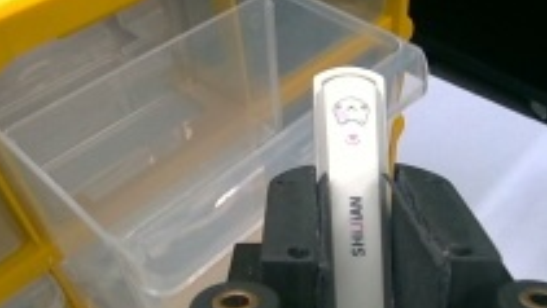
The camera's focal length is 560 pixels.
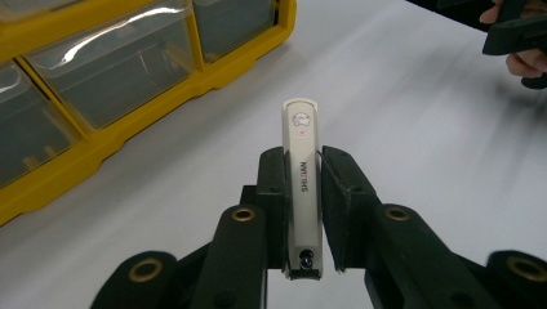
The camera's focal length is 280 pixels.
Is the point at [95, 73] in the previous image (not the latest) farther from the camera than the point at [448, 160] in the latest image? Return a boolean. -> False
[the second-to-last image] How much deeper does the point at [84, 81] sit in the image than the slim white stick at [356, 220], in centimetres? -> About 13.6 cm.
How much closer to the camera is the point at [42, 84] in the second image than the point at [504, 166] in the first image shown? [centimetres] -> 37.0 cm.
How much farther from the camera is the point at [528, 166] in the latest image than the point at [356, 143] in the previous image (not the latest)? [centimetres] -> 17.7 cm.
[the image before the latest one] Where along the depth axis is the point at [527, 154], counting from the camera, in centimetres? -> About 55.7 cm.
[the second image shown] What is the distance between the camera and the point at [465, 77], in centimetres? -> About 33.9 cm.
